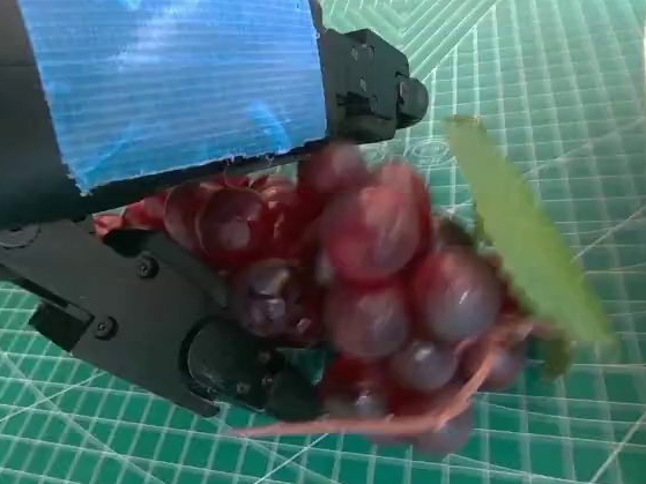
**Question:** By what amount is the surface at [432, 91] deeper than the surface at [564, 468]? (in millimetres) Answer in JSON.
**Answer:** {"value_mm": 107}

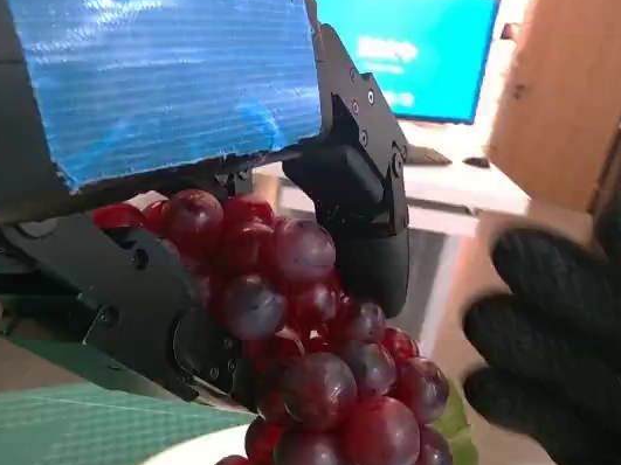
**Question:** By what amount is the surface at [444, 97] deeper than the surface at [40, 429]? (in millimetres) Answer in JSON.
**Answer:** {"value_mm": 900}

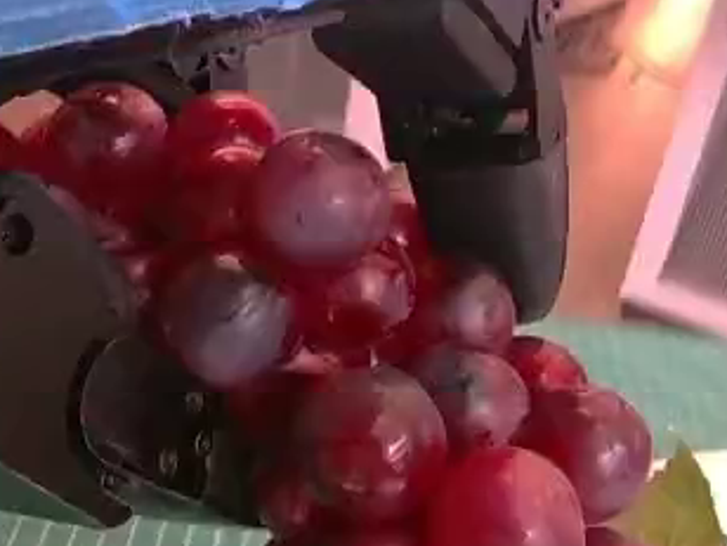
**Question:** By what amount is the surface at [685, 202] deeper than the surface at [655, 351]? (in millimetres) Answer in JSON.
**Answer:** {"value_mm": 1074}

